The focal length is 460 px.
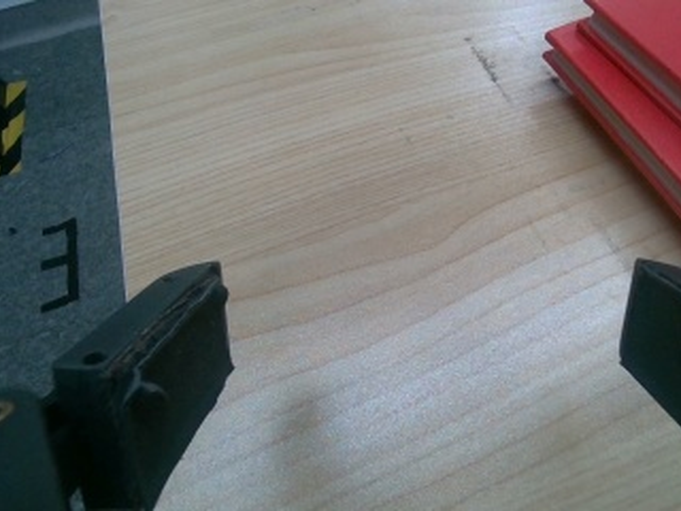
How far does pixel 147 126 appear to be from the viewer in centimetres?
19.1

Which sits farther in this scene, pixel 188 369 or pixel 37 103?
pixel 37 103

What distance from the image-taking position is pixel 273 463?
0.12 metres

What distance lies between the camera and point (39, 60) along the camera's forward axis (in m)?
1.27

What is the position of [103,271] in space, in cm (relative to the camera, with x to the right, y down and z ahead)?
(-45.1, 3.1, 91.5)

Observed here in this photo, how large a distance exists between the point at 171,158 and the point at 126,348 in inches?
5.10

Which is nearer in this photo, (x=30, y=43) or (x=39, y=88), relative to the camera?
(x=39, y=88)

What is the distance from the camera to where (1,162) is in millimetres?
1095

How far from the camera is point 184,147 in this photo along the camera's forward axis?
182 mm

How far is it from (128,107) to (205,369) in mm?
154

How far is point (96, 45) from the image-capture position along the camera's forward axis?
4.157 feet

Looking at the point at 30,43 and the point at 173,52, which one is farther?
the point at 30,43

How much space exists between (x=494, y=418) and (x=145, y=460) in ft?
0.28

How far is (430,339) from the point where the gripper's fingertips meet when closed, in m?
0.03

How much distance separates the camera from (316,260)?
0.486ft

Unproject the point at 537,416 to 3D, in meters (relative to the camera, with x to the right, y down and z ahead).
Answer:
(0.051, 0.042, 0.116)

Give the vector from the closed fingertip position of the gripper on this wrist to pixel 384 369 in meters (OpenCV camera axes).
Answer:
(-0.006, 0.024, 0.016)

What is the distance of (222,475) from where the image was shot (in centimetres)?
12.1

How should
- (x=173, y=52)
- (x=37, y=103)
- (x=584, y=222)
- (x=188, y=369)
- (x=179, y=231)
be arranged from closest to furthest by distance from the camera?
(x=188, y=369)
(x=584, y=222)
(x=179, y=231)
(x=173, y=52)
(x=37, y=103)

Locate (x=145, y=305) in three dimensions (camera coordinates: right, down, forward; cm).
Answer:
(-3.1, 0.8, 7.7)

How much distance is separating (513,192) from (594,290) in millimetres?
41

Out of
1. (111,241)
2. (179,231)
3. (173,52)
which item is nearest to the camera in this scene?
(179,231)

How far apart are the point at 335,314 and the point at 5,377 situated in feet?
3.02

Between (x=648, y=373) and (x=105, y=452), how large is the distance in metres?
0.09

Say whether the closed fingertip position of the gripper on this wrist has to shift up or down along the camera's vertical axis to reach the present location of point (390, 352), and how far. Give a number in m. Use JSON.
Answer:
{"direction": "down", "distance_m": 0.020}

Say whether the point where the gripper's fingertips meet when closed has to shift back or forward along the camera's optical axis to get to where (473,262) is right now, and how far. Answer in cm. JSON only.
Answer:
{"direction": "forward", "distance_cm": 2.7}

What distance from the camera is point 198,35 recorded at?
0.713ft
